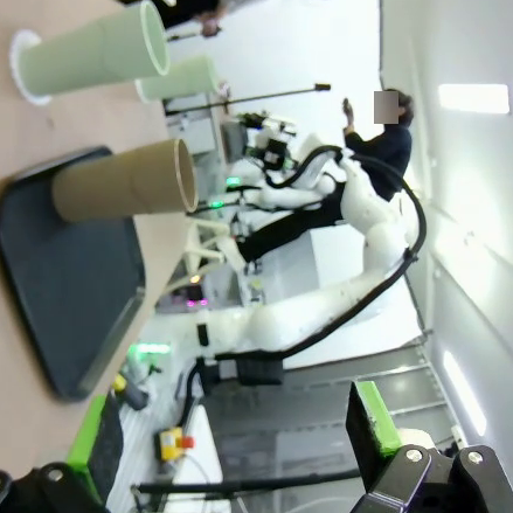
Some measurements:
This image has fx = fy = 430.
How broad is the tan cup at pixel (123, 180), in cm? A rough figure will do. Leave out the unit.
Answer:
7
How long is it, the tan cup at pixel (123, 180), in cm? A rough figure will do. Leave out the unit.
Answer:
17
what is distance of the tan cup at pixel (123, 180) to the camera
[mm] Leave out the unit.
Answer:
455
